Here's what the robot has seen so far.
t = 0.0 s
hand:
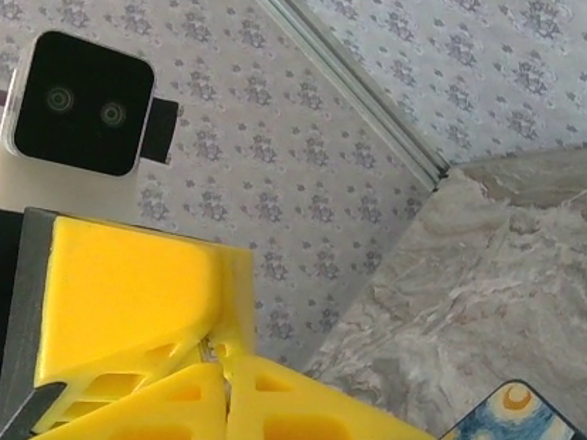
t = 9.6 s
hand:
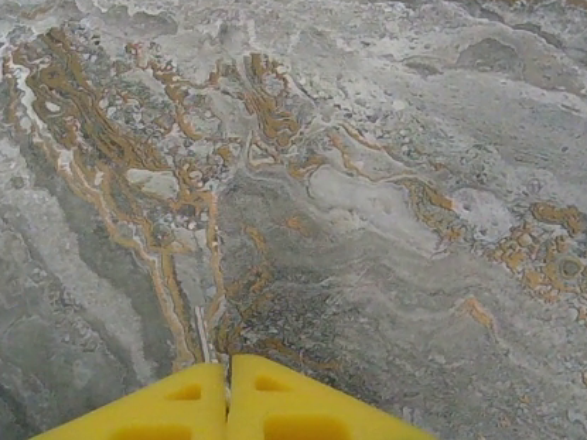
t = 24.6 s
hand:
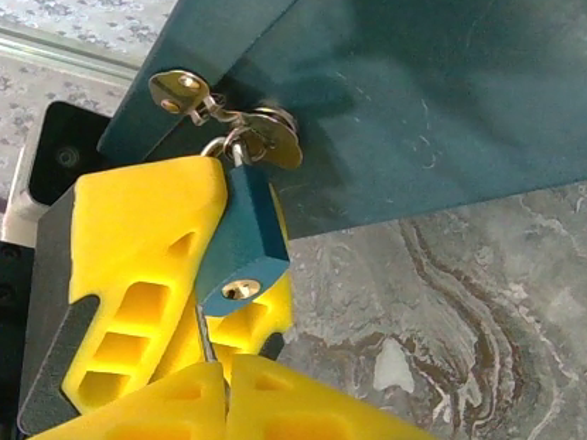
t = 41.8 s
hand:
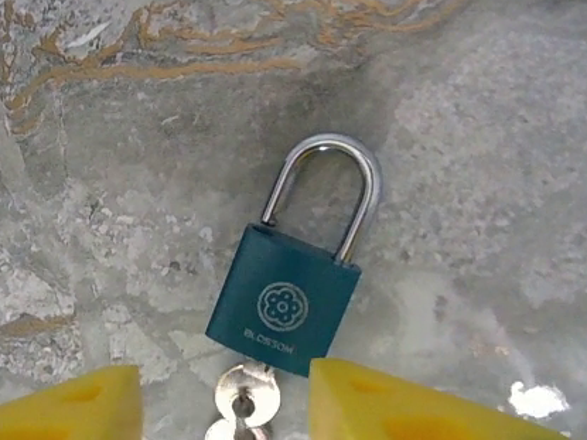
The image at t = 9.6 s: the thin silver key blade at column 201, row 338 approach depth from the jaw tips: 4.9 cm
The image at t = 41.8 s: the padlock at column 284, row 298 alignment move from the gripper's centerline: 1.2 cm right / 0.4 cm up
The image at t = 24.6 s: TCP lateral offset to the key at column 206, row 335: 0.4 cm left
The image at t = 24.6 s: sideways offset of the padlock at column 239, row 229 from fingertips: 0.3 cm right
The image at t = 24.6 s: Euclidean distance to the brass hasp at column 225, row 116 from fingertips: 5.6 cm
